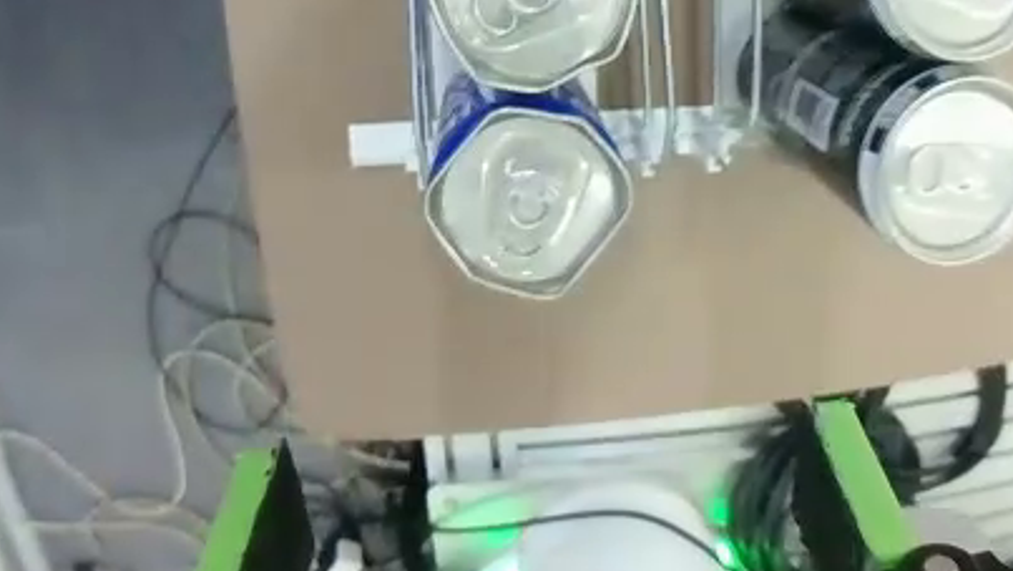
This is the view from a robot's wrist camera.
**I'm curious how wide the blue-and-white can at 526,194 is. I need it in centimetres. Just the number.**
5.2

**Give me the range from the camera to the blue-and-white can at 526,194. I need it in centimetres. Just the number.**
22.9

